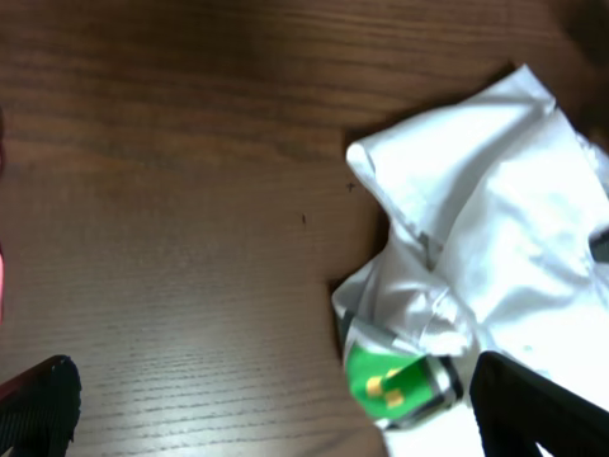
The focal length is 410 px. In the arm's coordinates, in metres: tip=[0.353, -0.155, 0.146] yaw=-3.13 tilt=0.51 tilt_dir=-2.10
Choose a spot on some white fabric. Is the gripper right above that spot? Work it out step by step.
White fabric: pixel (496, 189)
Going straight down, the gripper lands at: (191, 279)
Offset right in the image ≈ 0.171 m
Offset up in the image ≈ 0.055 m
Image right, in the arm's axes = (cos(yaw), sin(yaw)) = (cos(-3.13), sin(-3.13)) = (-1.000, -0.012)
Image up, in the arm's axes = (-sin(yaw), cos(yaw)) = (0.012, -1.000)
Move = offset right × image right + offset up × image up = 0.171 × (-1.000, -0.012) + 0.055 × (0.012, -1.000) = (-0.170, -0.057) m
Target = tip + move = (0.353, -0.155) + (-0.170, -0.057) = (0.183, -0.212) m
Distance to move = √((-0.170)² + (-0.057)²) = 0.179 m
Lined up (within 0.02 m)? 0.179 ≥ 0.02, so no
